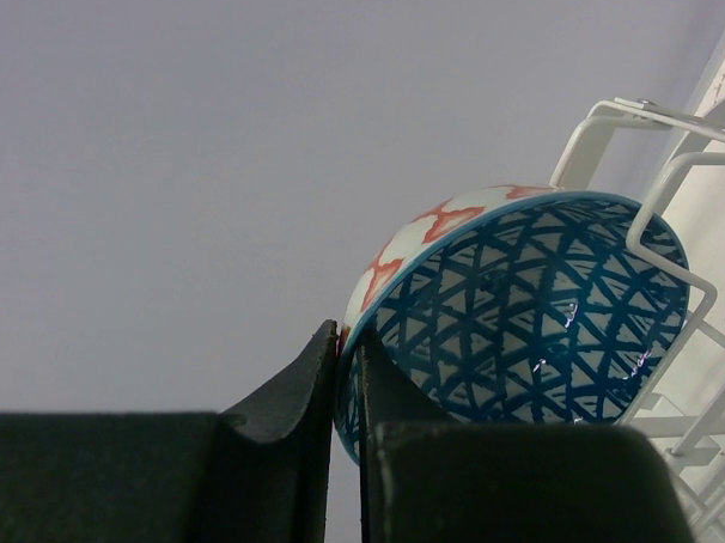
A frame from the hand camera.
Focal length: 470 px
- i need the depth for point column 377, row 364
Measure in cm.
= 10.4
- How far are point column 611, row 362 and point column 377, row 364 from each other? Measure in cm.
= 11.6
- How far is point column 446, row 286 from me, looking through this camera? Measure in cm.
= 18.0
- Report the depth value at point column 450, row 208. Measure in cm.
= 13.4
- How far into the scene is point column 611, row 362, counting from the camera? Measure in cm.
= 17.4
